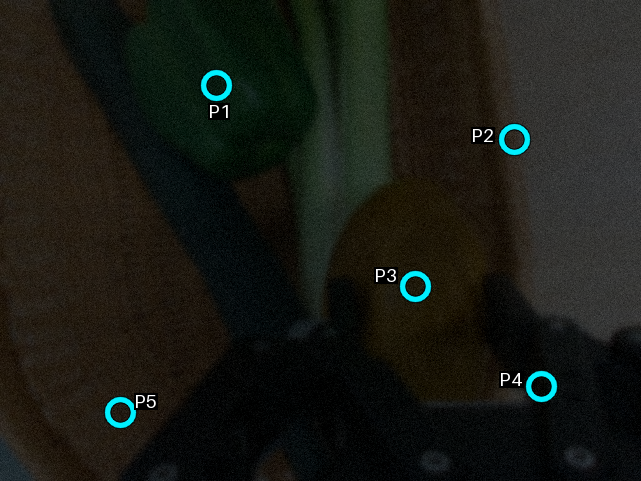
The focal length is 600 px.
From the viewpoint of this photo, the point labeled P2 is 9.4 inches away.
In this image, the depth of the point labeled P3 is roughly 7.0 inches.
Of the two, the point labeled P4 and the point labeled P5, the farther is the point labeled P5.
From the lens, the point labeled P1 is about 10.0 inches away.
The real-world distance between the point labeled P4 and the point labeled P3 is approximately 2.6 inches.
